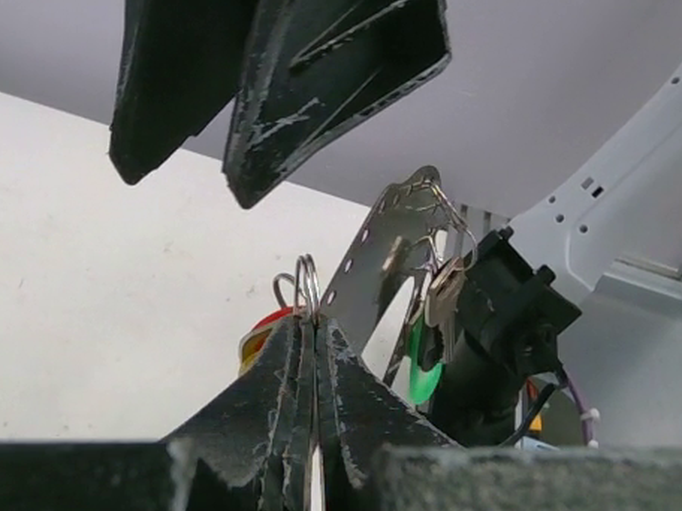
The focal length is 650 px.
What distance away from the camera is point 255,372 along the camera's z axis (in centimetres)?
10.5

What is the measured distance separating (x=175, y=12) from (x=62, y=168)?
0.544 metres

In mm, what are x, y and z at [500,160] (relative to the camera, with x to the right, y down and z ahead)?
(184, -110, 758)

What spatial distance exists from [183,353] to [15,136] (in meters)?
0.362

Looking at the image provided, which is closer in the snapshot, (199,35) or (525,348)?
(199,35)

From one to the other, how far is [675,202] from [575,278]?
8.0 cm

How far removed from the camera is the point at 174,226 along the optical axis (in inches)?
25.12

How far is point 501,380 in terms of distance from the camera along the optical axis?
49.0 cm

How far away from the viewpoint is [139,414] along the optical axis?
46.4cm

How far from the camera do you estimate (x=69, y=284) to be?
21.51 inches

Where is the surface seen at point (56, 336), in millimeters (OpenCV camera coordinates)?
(-223, 64, 500)

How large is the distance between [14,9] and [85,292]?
0.455 metres

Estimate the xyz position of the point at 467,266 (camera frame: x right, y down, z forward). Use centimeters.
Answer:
(9.3, 0.8, 48.5)

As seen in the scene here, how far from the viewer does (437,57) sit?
0.189 metres

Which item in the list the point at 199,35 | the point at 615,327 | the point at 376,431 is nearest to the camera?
the point at 376,431

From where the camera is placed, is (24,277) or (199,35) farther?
(24,277)

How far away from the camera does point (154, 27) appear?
0.599ft

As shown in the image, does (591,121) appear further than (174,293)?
Yes

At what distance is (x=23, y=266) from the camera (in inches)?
21.70

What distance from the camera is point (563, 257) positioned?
1.451 ft

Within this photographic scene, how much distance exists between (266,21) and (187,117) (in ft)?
0.175

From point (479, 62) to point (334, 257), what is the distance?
0.267 meters

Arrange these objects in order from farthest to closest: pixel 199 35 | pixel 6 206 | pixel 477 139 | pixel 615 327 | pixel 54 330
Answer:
pixel 477 139 > pixel 615 327 > pixel 6 206 > pixel 54 330 > pixel 199 35
